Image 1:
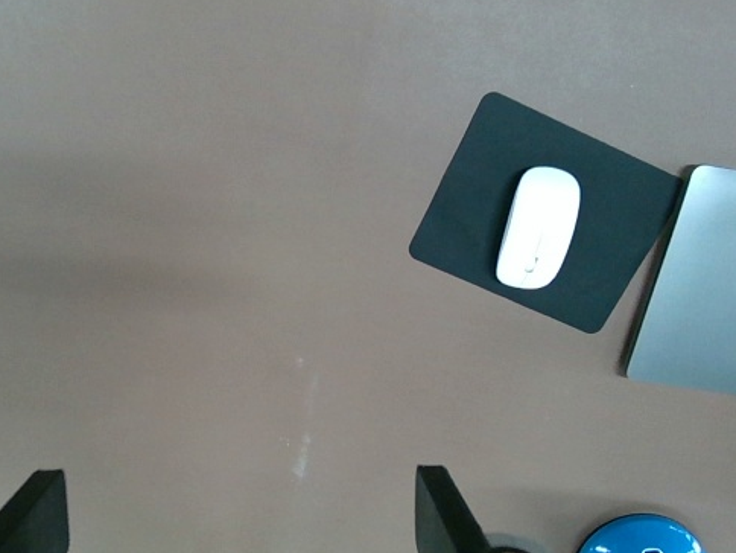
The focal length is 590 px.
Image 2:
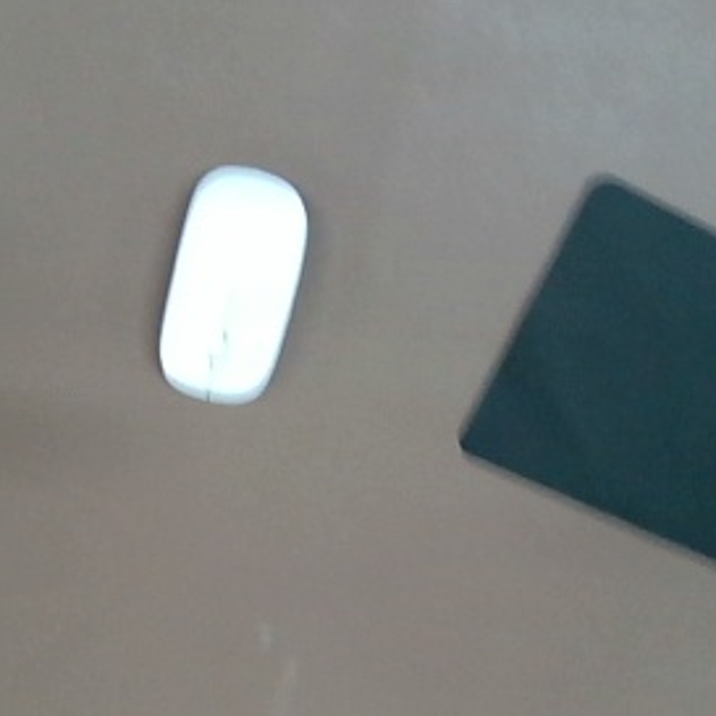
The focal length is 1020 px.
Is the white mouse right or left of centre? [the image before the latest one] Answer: Right
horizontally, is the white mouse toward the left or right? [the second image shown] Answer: Left
